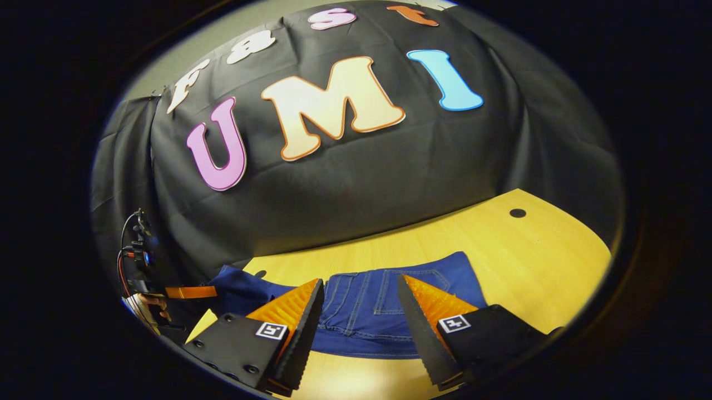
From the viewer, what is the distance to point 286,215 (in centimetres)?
53.6

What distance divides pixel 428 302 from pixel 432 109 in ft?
1.73

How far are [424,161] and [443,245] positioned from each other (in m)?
0.26

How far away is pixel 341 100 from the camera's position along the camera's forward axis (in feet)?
1.37

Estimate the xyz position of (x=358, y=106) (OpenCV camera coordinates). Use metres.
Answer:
(0.004, -0.306, 0.421)

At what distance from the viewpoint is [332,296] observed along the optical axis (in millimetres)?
332

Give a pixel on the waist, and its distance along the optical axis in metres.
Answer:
[369, 328], 0.223 metres

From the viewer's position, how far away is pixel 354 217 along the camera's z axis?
542mm

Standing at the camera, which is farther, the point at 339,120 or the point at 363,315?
the point at 339,120

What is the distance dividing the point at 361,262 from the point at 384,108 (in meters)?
0.49

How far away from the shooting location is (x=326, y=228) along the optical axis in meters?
0.56

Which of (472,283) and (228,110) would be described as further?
(228,110)

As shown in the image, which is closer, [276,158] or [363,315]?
[363,315]

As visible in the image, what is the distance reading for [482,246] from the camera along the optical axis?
33.4 cm

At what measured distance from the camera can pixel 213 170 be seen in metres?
0.45

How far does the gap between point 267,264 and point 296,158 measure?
476 mm

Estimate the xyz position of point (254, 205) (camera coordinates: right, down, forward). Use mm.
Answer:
(-338, 5, 517)

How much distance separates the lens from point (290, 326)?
7.1cm
